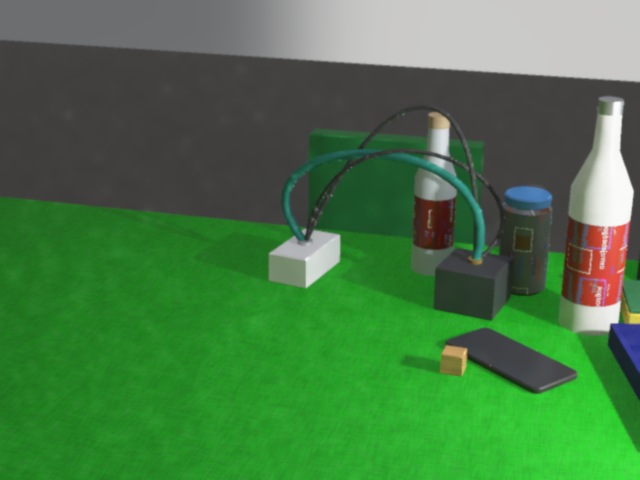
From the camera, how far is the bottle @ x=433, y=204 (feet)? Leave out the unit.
5.3
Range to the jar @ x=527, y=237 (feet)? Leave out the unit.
5.1
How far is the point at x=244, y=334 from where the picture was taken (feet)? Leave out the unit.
4.8
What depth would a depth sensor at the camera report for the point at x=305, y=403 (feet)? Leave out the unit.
4.2
